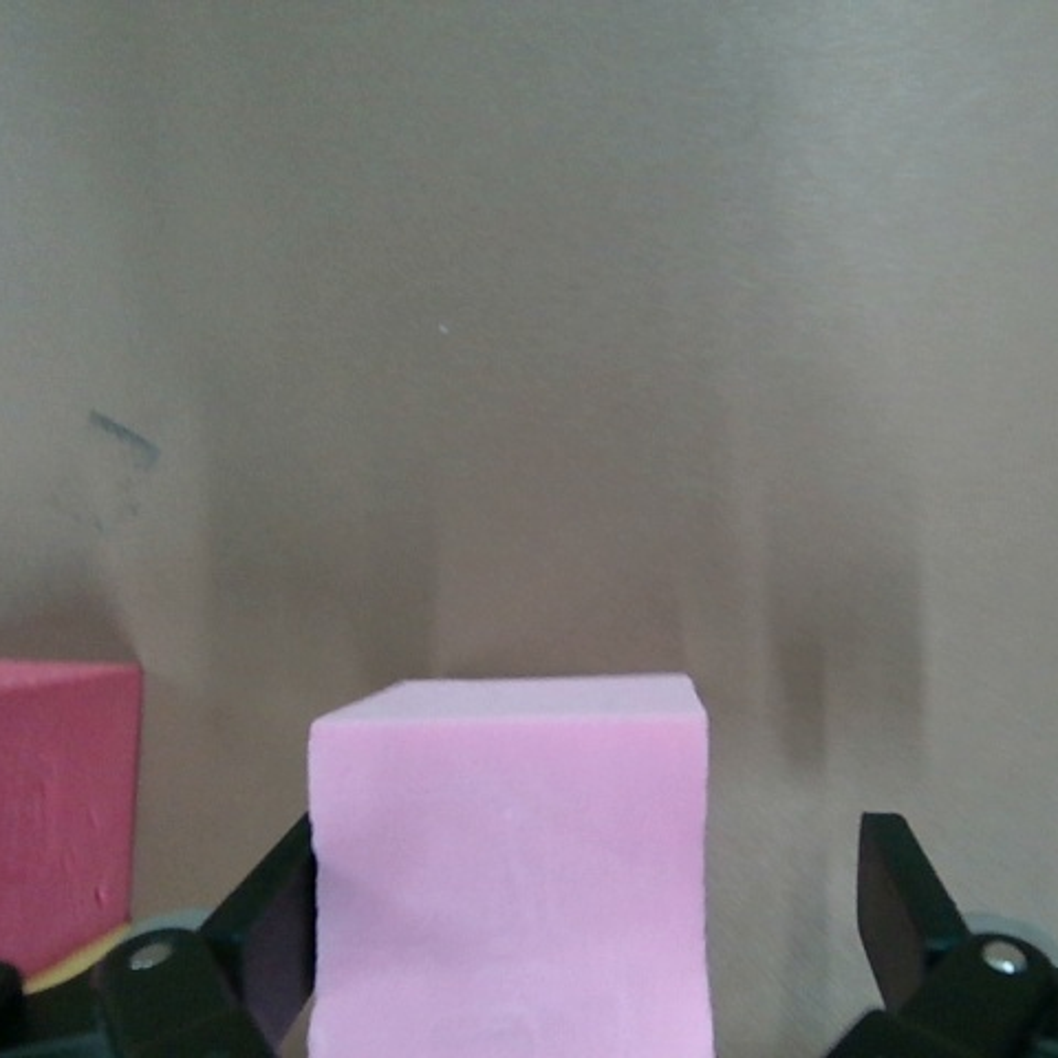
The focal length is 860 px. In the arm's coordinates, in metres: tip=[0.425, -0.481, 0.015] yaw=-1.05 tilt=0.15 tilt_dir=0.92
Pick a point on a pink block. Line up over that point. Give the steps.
Pink block: pixel (510, 862)
Spot straight below the gripper: (605, 861)
Gap right in the picture ≈ -0.010 m
Gap up in the picture ≈ 0.011 m
Picture right, in the arm's axes = (cos(yaw), sin(yaw)) = (cos(-1.05), sin(-1.05)) = (0.498, -0.867)
Picture up, in the arm's axes = (-sin(yaw), cos(yaw)) = (0.867, 0.498)
Move = gap right * picture right + gap up * picture up = -0.010 * (0.498, -0.867) + 0.011 * (0.867, 0.498) = (0.005, 0.014) m
New position = tip + move = (0.425, -0.481) + (0.005, 0.014) = (0.430, -0.467) m
Distance to move = sqrt(0.005^2 + 0.014^2) = 0.015 m
Lined up to begin with (within 0.02 m)? 0.015 < 0.02, so yes
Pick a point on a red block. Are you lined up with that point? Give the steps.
Red block: pixel (34, 818)
Spot straight below the gripper: (605, 861)
Gap right in the picture ≈ -0.113 m
Gap up in the picture ≈ 0.008 m
Picture right, in the arm's axes = (cos(yaw), sin(yaw)) = (cos(-1.05), sin(-1.05)) = (0.498, -0.867)
Picture up, in the arm's axes = (-sin(yaw), cos(yaw)) = (0.867, 0.498)
Move = gap right * picture right + gap up * picture up = -0.113 * (0.498, -0.867) + 0.008 * (0.867, 0.498) = (-0.049, 0.102) m
New position = tip + move = (0.425, -0.481) + (-0.049, 0.102) = (0.376, -0.379) m
Distance to move = sqrt((-0.049)^2 + 0.102^2) = 0.113 m
Lined up (within 0.02 m)? 0.113 >= 0.02, so no
